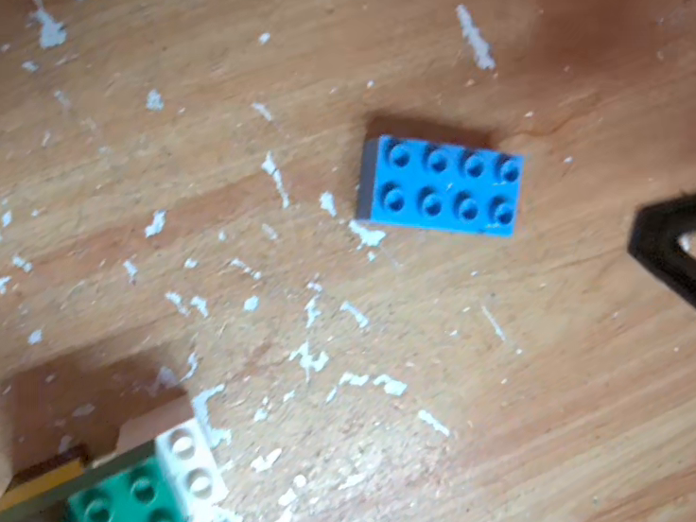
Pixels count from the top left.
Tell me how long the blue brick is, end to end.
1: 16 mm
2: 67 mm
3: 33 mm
2
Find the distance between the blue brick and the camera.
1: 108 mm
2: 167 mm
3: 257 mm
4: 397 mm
3
